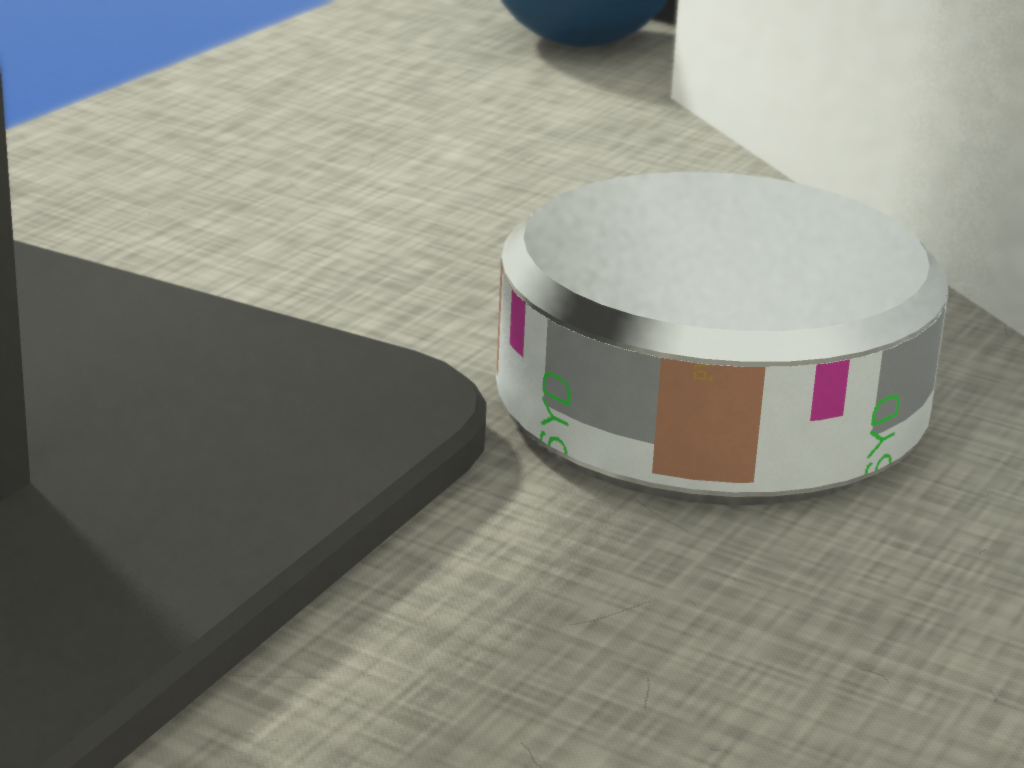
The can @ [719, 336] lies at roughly 37.4 cm from the camera.
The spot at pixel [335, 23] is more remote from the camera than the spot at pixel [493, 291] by 17.0 cm.
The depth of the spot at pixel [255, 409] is 39.5 cm.
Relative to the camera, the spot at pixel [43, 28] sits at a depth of 345.9 cm.
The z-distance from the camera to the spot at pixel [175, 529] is 35.6 cm.
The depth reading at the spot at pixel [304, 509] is 36.3 cm.
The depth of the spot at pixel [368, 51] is 61.8 cm.
